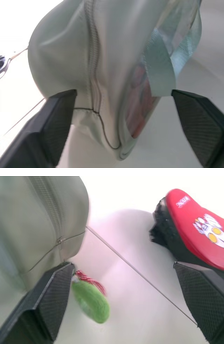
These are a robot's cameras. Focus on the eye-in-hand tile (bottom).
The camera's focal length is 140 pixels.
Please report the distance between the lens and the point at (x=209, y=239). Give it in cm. ~23.9 cm
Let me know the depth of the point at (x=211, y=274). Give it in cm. ~7.1 cm
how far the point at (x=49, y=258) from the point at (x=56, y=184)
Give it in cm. ~5.8 cm
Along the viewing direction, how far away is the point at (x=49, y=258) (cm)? ~11.7 cm
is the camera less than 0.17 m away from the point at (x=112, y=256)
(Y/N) N
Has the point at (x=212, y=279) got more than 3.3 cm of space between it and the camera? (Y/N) Y
